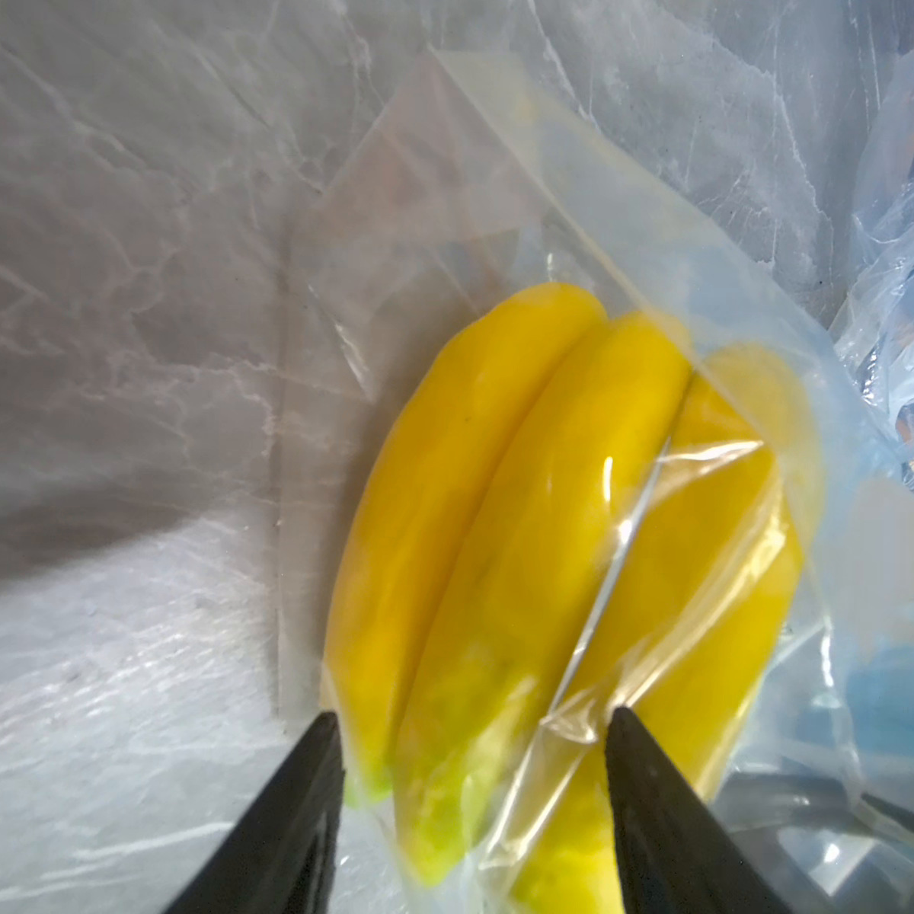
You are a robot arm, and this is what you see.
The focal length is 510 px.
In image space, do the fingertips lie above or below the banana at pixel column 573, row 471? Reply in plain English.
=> In the picture, the fingertips are below the banana at pixel column 573, row 471.
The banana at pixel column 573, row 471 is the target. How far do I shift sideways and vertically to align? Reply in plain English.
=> Approximately 0.7 inches to the right and 1.6 inches up.
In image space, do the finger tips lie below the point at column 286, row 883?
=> No.
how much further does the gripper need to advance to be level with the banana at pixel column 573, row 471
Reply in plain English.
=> About 0.9 inches.
